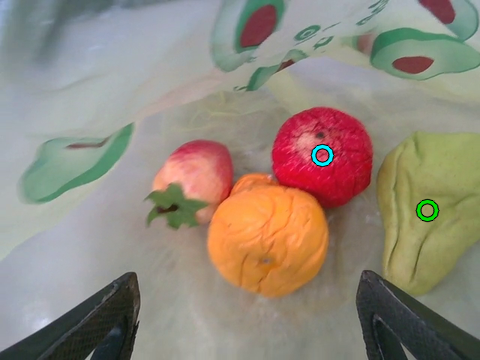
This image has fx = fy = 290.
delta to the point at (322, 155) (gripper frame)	Right: 4.2 cm, up: 1.3 cm, forward: 8.6 cm
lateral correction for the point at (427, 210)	Right: 9.4 cm
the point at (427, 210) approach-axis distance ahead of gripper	6.0 cm
